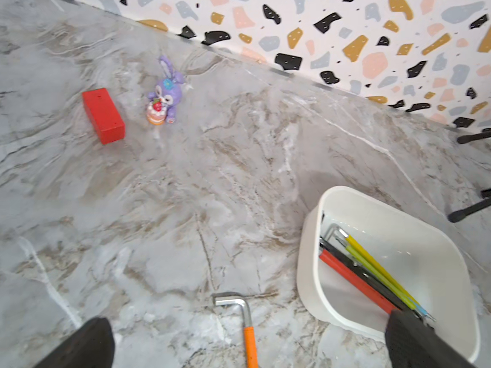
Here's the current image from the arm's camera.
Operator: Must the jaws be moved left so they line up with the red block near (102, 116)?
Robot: yes
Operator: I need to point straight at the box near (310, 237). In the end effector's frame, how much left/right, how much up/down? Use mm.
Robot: Go 72 millimeters to the right and 138 millimeters down.
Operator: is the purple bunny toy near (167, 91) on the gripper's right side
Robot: no
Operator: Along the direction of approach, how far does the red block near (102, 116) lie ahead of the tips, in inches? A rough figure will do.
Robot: Roughly 11 inches ahead of the tips.
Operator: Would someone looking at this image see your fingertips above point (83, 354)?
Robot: Yes.
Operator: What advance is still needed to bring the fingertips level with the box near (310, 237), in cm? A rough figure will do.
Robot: About 21 centimeters.
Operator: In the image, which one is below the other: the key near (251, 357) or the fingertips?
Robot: The key near (251, 357) appears below the fingertips in the image.
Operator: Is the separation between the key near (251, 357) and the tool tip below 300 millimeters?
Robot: yes
